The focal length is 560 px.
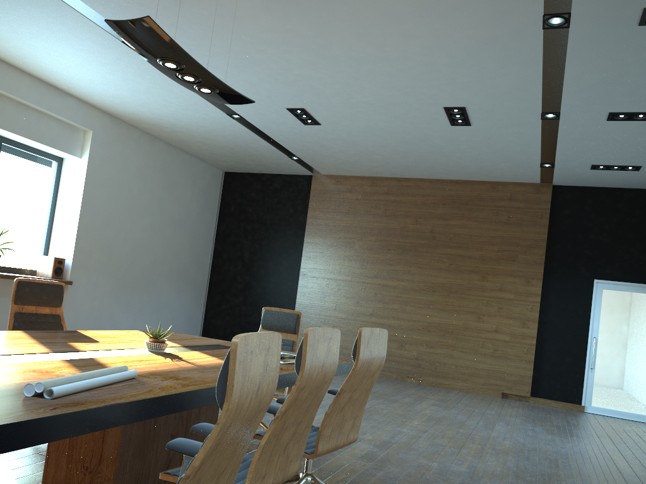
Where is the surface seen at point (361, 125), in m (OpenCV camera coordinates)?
(0.53, -1.97, 7.71)

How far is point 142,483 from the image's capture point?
3.13 m

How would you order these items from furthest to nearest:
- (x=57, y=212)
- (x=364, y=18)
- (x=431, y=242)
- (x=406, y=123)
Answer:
1. (x=431, y=242)
2. (x=57, y=212)
3. (x=406, y=123)
4. (x=364, y=18)

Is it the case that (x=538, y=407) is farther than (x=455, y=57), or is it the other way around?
(x=538, y=407)

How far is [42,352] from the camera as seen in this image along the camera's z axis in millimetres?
2831

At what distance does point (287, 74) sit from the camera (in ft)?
20.6

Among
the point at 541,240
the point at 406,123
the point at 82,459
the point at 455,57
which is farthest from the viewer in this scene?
the point at 541,240

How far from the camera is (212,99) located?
13.1ft

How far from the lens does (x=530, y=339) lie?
30.7 ft

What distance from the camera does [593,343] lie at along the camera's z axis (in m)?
9.07

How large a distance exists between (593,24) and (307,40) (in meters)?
2.50

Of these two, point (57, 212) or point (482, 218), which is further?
point (482, 218)

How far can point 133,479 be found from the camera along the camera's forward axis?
3.05m

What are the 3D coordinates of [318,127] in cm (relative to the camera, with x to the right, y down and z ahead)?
(-6, -203, 807)

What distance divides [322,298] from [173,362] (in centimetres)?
770

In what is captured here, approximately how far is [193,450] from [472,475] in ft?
10.6

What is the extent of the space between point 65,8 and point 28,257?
4.16m

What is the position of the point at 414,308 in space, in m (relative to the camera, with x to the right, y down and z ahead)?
(1.66, 0.74, 10.10)

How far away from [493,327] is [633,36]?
5.80 meters

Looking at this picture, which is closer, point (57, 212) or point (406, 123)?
point (406, 123)

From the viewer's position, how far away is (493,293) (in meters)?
9.64

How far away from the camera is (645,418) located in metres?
8.73

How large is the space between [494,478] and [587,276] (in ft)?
19.1
